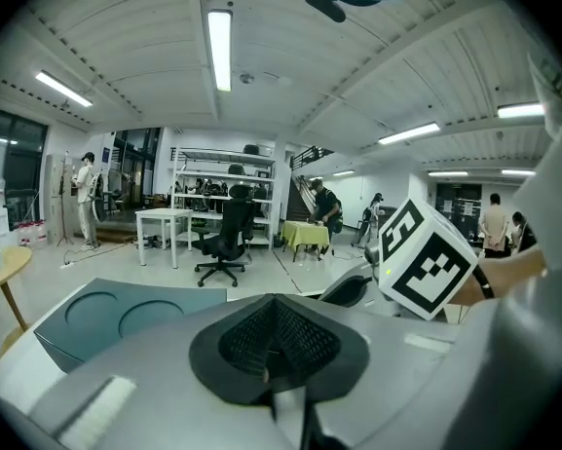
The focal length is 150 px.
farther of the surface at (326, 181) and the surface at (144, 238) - the surface at (326, 181)
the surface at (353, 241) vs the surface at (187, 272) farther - the surface at (353, 241)
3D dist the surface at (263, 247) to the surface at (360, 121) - 3.50 m
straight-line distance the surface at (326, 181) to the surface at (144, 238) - 7.18 m
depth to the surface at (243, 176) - 2.70 m
